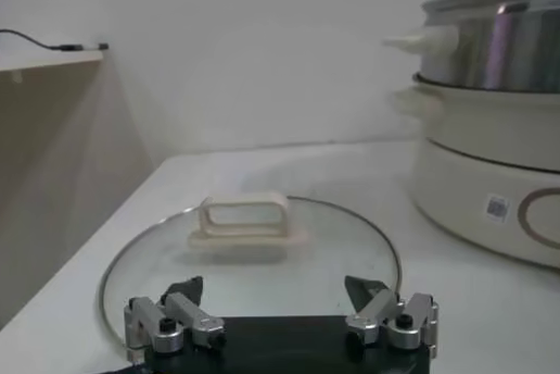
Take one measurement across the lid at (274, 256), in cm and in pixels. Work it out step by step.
Physical size ≈ 28.5 cm
Opposite edges: (103, 279), (390, 242)
Apparent size = sqrt((390 - 103)^2 + (279 - 242)^2) = 289 px
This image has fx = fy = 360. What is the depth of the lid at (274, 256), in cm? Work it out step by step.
Distance from the camera = focal length * physical size / apparent size = 360 * 28.5 / 289 = 35.5 cm
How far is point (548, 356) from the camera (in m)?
0.224
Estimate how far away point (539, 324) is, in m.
0.247
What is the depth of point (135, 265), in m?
0.364
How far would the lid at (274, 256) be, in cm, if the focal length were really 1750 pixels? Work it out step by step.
Distance from the camera = focal length * physical size / apparent size = 1750 * 28.5 / 289 = 172.6 cm
